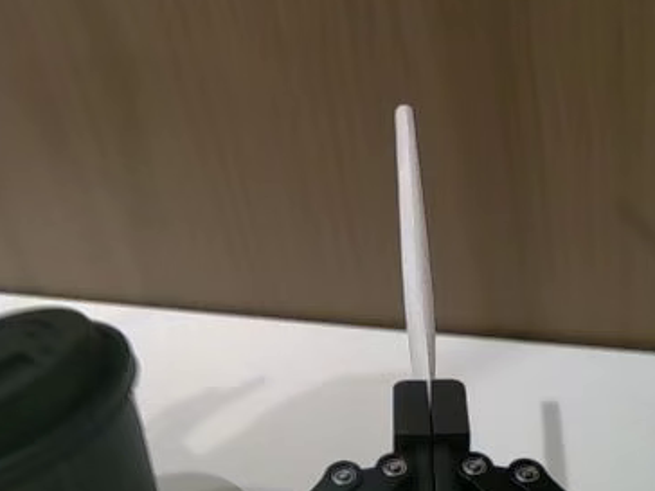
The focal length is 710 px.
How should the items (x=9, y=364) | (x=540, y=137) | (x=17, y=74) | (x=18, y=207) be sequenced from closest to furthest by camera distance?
(x=9, y=364)
(x=540, y=137)
(x=17, y=74)
(x=18, y=207)

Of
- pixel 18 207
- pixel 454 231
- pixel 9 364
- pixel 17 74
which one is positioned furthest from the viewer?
pixel 18 207

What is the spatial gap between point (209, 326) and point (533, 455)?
23.4cm

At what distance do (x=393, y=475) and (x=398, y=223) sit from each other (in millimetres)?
229

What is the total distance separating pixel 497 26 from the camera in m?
0.286

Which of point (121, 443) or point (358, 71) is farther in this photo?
point (358, 71)

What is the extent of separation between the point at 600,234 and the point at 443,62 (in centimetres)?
10.6

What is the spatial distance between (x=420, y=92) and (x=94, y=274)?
0.294 metres

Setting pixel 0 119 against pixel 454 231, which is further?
pixel 0 119

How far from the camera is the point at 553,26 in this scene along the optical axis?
0.276m

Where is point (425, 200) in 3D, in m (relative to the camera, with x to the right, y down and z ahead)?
(0.049, -0.022, 0.350)

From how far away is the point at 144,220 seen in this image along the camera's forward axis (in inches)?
17.81

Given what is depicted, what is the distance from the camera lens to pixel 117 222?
1.529 feet

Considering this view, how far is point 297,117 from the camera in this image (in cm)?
35.7

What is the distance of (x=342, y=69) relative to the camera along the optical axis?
330 millimetres

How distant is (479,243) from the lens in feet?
1.149

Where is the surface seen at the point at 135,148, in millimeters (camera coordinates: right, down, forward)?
(-111, -57, 421)

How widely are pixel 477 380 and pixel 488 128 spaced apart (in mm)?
124

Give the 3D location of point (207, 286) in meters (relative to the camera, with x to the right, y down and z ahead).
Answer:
(-0.076, 0.027, 0.462)

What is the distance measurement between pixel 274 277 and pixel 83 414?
0.207 metres

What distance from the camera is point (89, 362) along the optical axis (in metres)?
0.242

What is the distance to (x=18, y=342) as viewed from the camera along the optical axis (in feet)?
0.815

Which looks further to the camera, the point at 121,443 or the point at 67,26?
the point at 67,26
